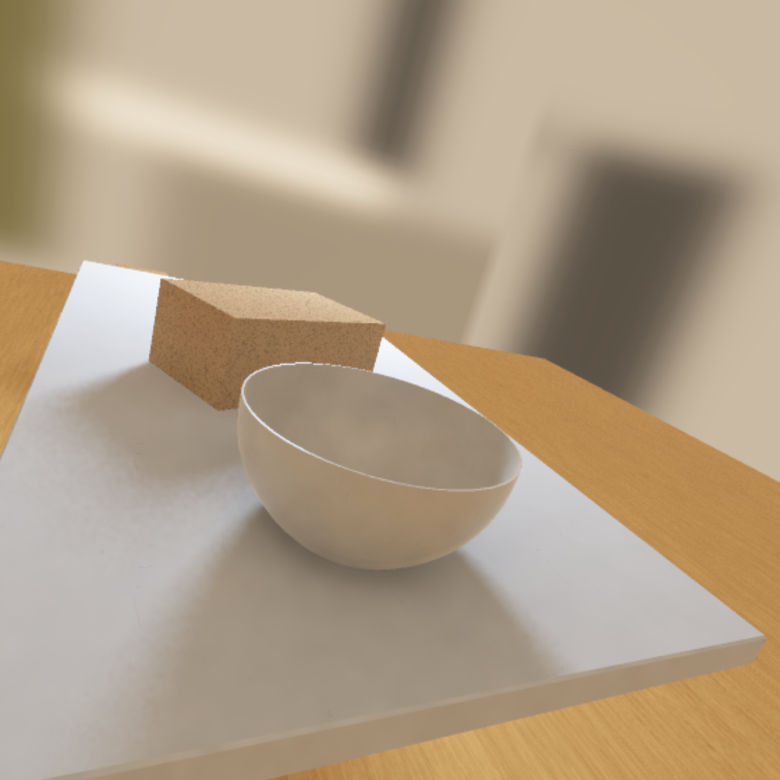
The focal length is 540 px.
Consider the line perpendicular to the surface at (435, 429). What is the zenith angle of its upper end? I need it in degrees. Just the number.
76
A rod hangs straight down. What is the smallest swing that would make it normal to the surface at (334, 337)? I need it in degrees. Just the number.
90
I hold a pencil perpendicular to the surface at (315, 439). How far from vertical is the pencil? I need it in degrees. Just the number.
54
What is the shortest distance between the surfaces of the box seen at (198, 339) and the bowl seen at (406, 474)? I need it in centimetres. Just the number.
10
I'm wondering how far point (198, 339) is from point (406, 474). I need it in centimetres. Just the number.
26
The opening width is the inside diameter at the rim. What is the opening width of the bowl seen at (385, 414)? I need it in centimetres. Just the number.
21
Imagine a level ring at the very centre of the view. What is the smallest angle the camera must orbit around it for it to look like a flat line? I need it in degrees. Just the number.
17
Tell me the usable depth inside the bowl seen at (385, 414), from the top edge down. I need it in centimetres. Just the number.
9
